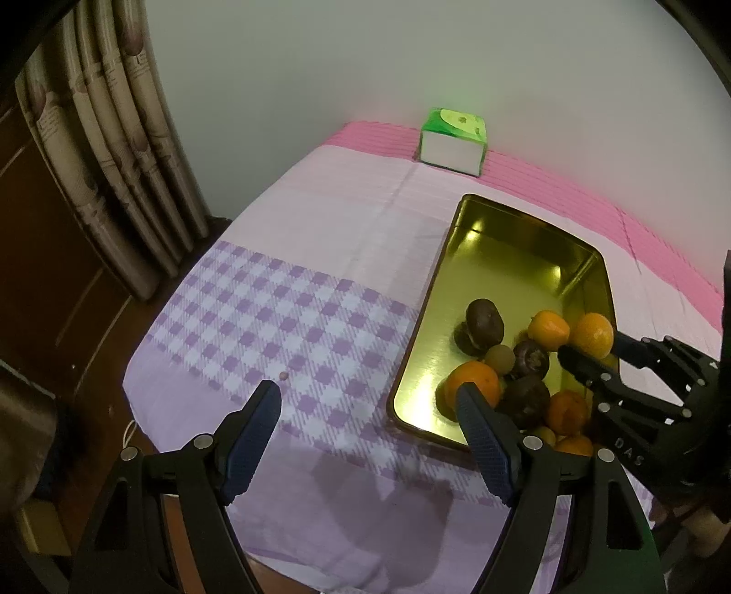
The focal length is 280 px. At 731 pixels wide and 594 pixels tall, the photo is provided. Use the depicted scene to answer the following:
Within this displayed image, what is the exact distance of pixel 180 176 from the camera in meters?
0.748

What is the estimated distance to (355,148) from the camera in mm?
401

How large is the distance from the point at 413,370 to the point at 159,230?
0.998m

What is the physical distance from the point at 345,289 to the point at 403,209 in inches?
5.15

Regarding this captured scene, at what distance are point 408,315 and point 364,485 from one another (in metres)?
0.140

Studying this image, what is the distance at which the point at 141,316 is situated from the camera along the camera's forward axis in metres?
0.858

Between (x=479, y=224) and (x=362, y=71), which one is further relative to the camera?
(x=362, y=71)

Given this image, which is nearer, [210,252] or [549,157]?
[210,252]

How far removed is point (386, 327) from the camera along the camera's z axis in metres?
0.229

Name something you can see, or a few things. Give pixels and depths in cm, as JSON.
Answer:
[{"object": "checked cloth", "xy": [274, 311], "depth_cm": 23.7}]

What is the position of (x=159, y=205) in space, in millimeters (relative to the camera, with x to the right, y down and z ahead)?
(-722, -364, 739)

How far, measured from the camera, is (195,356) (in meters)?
0.212

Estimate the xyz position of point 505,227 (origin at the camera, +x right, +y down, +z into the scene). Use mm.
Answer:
(151, -89, 268)

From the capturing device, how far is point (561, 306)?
0.241m

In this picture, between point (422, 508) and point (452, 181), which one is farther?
point (452, 181)

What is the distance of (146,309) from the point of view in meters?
0.872

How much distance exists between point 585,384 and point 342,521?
0.183 meters

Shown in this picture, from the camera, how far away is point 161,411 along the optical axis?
18.5cm
